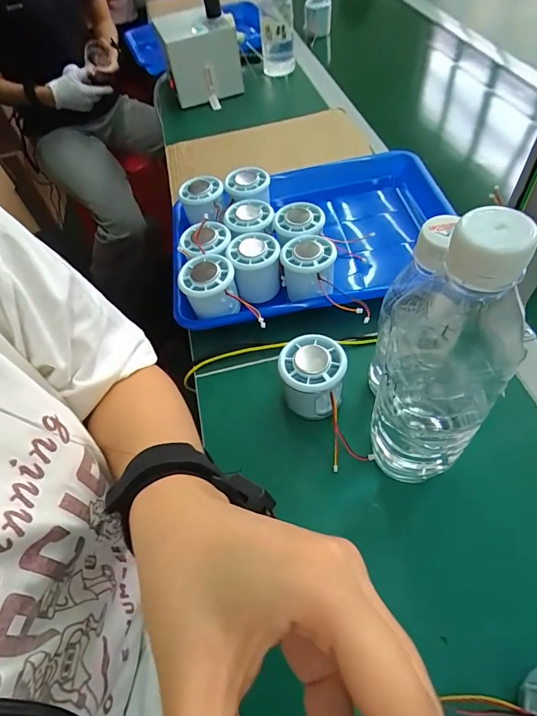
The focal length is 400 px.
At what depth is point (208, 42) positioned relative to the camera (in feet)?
2.463

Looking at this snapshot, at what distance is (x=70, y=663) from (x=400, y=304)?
0.962ft

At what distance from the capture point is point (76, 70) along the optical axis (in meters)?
1.054

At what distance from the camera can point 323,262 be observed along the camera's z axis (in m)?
0.400

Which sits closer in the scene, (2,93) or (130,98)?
(2,93)

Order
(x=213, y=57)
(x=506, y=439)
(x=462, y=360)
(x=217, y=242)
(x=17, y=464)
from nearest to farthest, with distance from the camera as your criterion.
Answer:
(x=17, y=464) < (x=462, y=360) < (x=506, y=439) < (x=217, y=242) < (x=213, y=57)

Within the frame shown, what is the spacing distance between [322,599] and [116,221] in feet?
4.200

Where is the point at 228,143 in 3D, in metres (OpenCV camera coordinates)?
(-0.069, -0.375, 0.714)

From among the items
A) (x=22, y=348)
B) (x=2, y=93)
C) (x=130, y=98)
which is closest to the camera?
(x=22, y=348)

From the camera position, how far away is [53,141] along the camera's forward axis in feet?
3.873

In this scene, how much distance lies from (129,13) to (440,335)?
1.862 m

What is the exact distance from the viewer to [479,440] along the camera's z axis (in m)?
0.351

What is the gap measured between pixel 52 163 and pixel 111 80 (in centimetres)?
29.2

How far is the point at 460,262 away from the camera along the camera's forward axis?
6.78 inches

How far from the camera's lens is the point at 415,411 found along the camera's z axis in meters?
0.308

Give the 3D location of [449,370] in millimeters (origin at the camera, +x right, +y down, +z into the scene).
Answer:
(125, 8, 275)

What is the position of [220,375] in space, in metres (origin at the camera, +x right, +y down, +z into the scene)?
(-0.049, 0.018, 0.418)

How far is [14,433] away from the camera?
0.206m

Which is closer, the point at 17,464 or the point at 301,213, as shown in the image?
the point at 17,464

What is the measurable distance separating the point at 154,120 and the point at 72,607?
1327 mm

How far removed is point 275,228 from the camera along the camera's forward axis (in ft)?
1.453

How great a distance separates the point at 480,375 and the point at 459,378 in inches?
0.55

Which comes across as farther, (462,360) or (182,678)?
(462,360)
